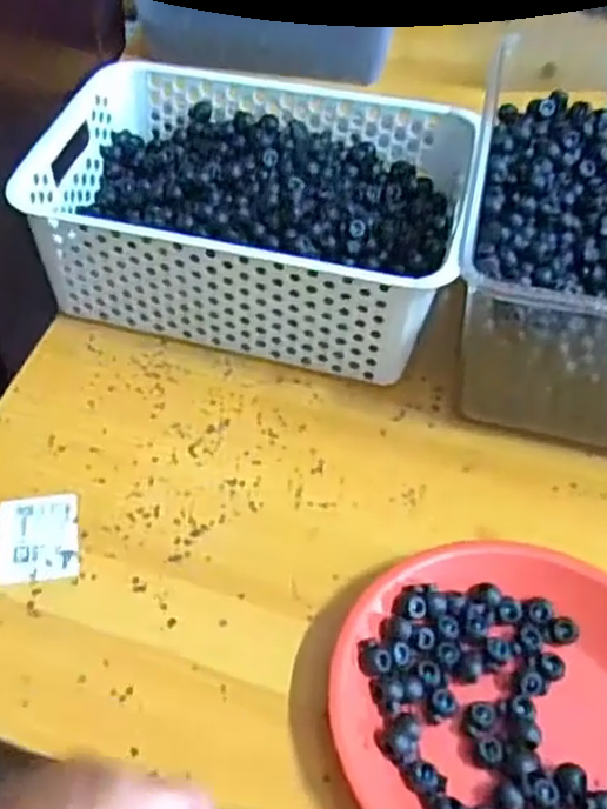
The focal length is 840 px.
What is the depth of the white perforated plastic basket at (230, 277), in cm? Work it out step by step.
Edges: (6, 184), (459, 253)
True size: about 35.5 cm
Apparent size = sqrt((459 - 6)^2 + (253 - 184)^2) = 458 px
Distance = focal length * true size / apparent size = 840 * 35.5 / 458 = 65.1 cm
